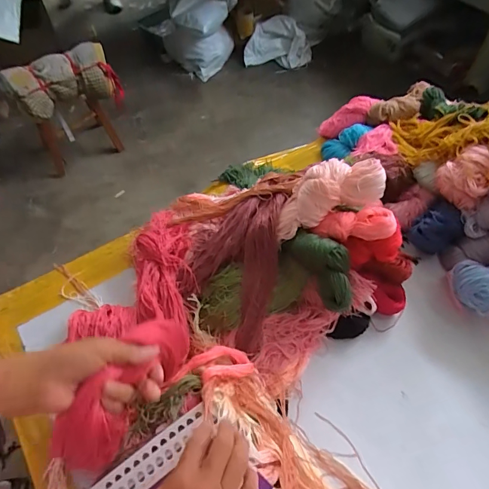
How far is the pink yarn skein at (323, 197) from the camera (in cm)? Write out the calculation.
Edge pixels: (279, 218), (385, 174)
Physical size ≈ 17.7 cm
Size in pixels = √((385 - 279)² + (218 - 174)²) = 115 px
Focal length ≈ 390 px
Depth = focal length × physical size / size in pixels = 390 × 17.7 / 115 = 60.0 cm
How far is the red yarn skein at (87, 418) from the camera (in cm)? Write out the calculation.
Edge pixels: (176, 321), (66, 468)
Physical size ≈ 21.3 cm
Size in pixels = √((176 - 66)² + (468 - 321)²) = 184 px
Depth = focal length × physical size / size in pixels = 390 × 21.3 / 184 = 45.1 cm
